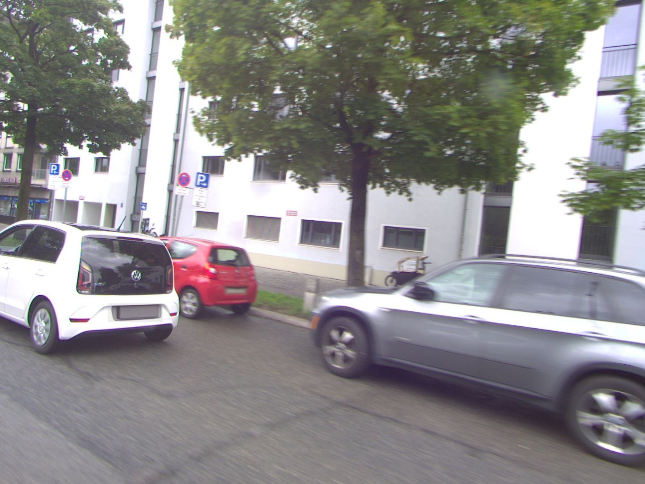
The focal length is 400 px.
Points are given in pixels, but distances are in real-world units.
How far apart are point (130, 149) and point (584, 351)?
26.2 meters

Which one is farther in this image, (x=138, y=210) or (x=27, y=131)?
(x=138, y=210)

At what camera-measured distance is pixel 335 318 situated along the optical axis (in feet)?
18.6

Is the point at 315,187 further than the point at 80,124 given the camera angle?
No

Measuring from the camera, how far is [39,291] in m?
4.51

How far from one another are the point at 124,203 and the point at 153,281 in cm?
2274

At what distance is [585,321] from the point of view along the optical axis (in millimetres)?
3889

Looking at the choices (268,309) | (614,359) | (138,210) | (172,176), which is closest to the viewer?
(614,359)

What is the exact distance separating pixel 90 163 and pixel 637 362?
30.2 m

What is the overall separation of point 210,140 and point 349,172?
3.42m

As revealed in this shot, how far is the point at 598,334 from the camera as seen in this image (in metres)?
3.77

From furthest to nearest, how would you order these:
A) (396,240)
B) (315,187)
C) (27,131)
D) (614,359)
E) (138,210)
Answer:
1. (138,210)
2. (27,131)
3. (396,240)
4. (315,187)
5. (614,359)

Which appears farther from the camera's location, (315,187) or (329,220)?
(329,220)

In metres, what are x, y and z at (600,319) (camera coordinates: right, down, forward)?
(2.73, 0.73, 3.88)

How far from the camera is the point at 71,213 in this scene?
97.4ft

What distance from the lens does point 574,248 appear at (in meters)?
13.3

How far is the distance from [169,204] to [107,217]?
17.6 ft

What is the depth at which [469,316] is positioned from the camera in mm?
4375

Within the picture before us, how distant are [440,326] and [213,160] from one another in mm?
21044

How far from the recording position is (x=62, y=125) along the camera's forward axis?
57.5 feet

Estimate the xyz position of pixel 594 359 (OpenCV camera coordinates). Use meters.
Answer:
(2.59, 1.08, 3.75)

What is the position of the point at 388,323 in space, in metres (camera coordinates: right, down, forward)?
(0.82, 0.97, 4.89)

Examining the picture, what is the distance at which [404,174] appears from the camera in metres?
9.71
